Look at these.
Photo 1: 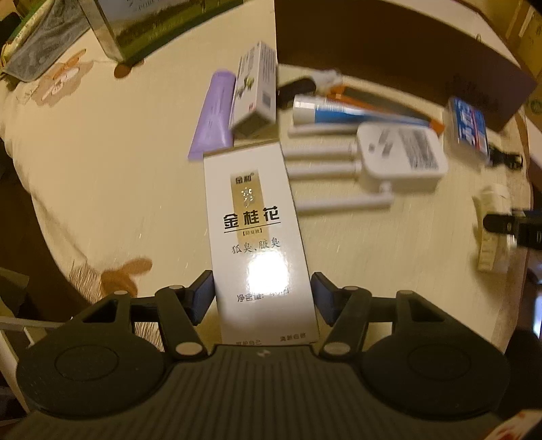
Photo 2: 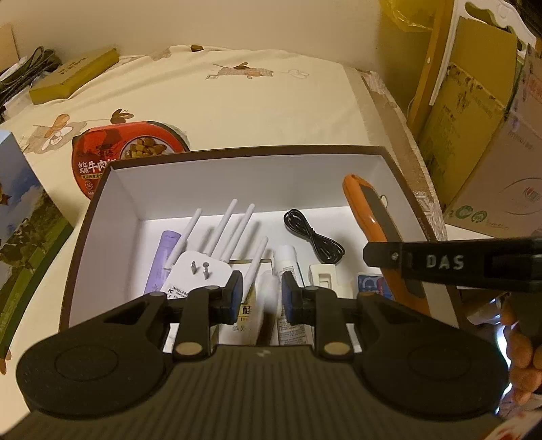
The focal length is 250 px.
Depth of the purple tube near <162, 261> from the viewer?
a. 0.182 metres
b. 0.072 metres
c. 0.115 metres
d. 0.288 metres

d. 0.288 metres

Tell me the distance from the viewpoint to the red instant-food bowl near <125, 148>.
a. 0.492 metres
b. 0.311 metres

b. 0.311 metres

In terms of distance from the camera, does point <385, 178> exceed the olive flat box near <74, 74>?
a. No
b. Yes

a. No

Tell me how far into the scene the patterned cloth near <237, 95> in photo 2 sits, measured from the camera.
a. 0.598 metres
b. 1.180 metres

a. 0.598 metres

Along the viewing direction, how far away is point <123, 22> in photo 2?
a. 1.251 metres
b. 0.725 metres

b. 0.725 metres

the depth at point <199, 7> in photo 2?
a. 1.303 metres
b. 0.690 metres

b. 0.690 metres

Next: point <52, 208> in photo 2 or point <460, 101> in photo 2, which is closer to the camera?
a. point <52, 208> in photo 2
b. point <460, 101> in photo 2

a. point <52, 208> in photo 2

